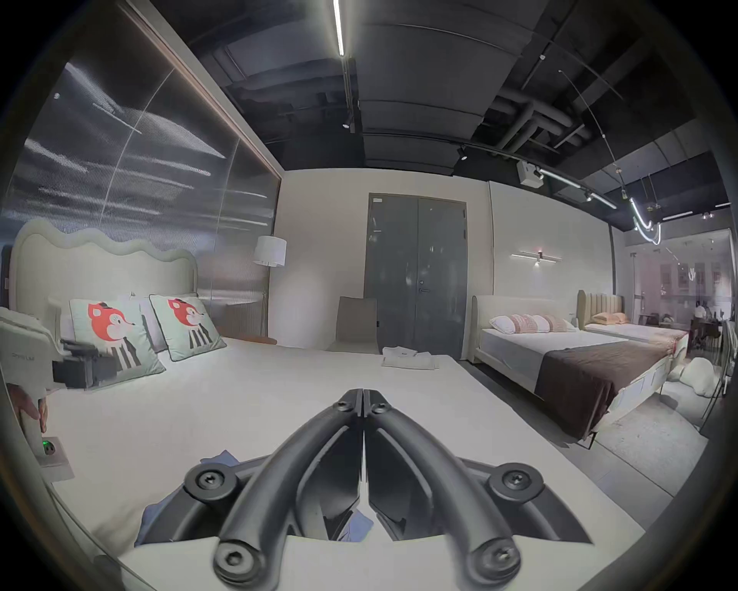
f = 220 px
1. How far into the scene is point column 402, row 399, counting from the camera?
Approximately 0.74 metres.
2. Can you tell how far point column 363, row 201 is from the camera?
Approximately 2.93 metres.
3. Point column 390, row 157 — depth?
Approximately 2.67 metres.
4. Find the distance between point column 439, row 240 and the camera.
Approximately 2.92 metres.
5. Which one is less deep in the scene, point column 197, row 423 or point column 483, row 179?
Point column 197, row 423.
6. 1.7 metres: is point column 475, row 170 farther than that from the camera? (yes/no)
Yes.
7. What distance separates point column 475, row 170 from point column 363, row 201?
Approximately 1.93 metres.
